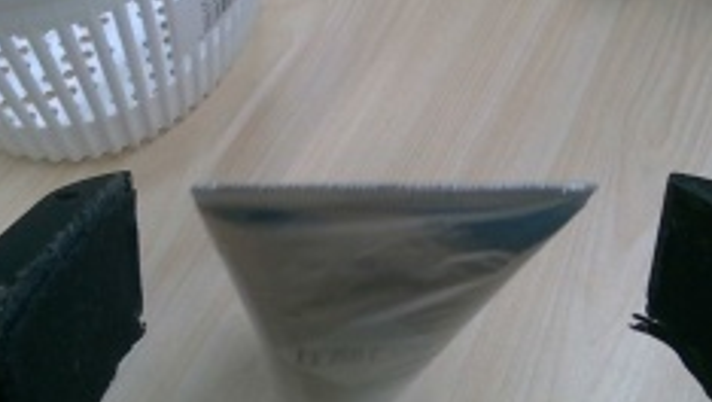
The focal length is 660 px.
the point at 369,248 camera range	11 cm
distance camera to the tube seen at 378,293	12 cm
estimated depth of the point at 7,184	25 cm
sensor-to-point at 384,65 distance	29 cm
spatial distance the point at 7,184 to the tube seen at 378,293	19 cm
